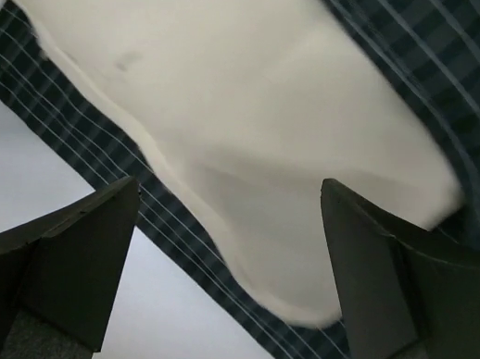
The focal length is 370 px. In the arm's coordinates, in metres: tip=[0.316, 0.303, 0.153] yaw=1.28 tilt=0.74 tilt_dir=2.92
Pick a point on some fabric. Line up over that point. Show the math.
Fabric: at (204, 50)
Going straight down, the gripper lands at: (237, 163)
Offset right in the picture ~ -0.018 m
Offset up in the picture ~ 0.059 m
Picture right, in the arm's axes = (cos(yaw), sin(yaw)) = (cos(1.28), sin(1.28)) = (0.287, 0.958)
Picture up, in the arm's axes = (-sin(yaw), cos(yaw)) = (-0.958, 0.287)
Move = offset right * picture right + offset up * picture up = -0.018 * (0.287, 0.958) + 0.059 * (-0.958, 0.287) = (-0.062, 0.000) m
Target = tip + move = (0.316, 0.303) + (-0.062, 0.000) = (0.254, 0.303) m
Distance to move = sqrt((-0.062)**2 + 0.000**2) = 0.062 m
Lined up to begin with (within 0.02 m)? 0.062 >= 0.02, so no
